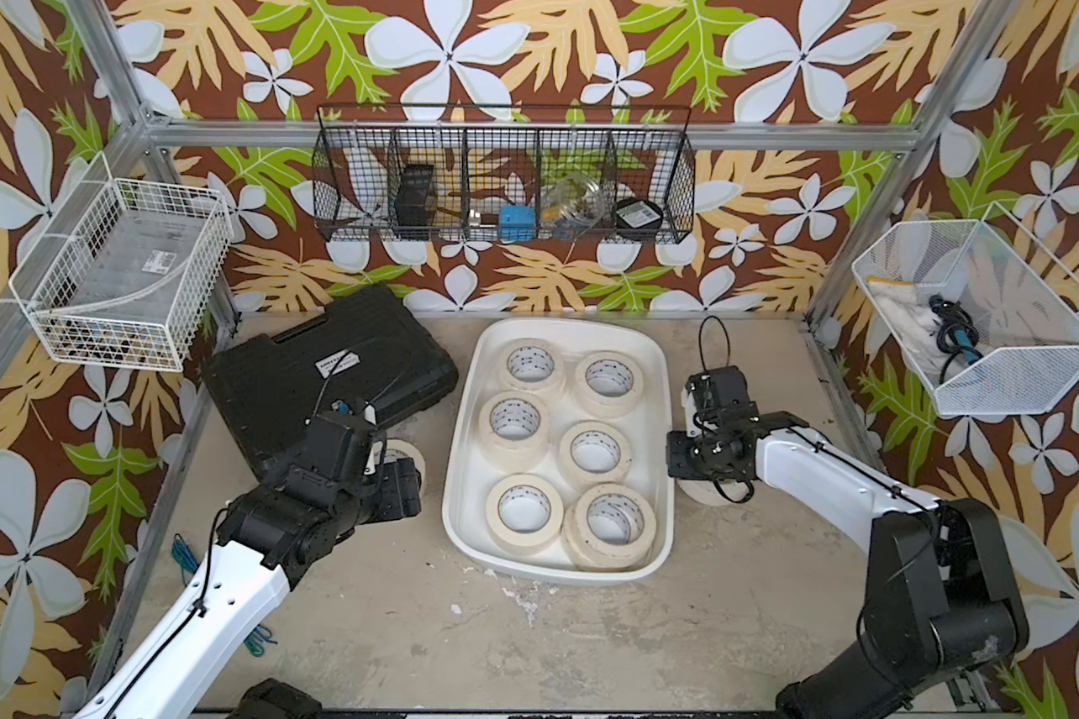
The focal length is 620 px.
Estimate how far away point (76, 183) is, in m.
0.802
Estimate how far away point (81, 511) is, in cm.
82.8
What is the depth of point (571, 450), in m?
1.000
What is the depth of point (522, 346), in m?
1.089
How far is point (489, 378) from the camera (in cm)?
110.7
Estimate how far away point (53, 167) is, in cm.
77.5
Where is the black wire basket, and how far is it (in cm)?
(625, 174), 100.4 cm
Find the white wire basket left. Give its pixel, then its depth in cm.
(129, 273), 80.2 cm
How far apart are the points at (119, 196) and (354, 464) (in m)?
0.571
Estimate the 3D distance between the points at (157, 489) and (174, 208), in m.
0.472
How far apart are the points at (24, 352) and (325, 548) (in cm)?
47.3
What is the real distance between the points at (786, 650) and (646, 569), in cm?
22.6
